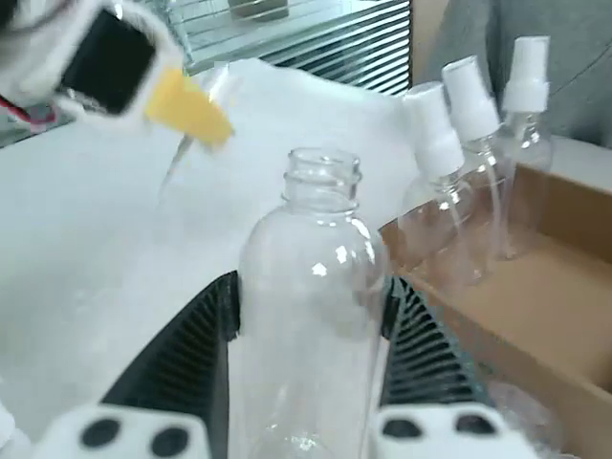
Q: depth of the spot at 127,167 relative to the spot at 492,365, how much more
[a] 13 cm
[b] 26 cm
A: [b] 26 cm
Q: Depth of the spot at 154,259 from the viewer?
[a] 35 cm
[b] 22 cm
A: [a] 35 cm
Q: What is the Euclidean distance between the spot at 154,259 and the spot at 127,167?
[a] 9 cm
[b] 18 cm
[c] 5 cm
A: [b] 18 cm
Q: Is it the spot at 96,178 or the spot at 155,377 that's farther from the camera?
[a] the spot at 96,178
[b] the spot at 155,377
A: [a] the spot at 96,178
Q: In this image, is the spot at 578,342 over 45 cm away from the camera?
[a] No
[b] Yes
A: [a] No
